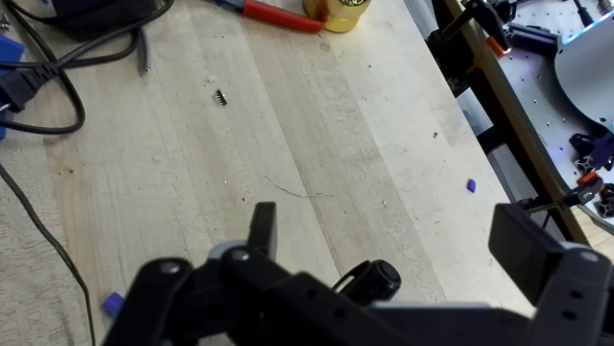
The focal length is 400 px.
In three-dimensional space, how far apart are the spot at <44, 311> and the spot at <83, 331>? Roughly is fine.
1 inch.

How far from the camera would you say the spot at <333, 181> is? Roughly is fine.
14 inches.

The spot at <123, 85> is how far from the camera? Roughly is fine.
13 inches.

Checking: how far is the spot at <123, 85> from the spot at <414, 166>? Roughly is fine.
11 inches.

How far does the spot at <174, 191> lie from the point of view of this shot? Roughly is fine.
12 inches.

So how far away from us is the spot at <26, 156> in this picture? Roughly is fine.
11 inches.

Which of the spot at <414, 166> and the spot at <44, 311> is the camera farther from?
The spot at <414, 166>.

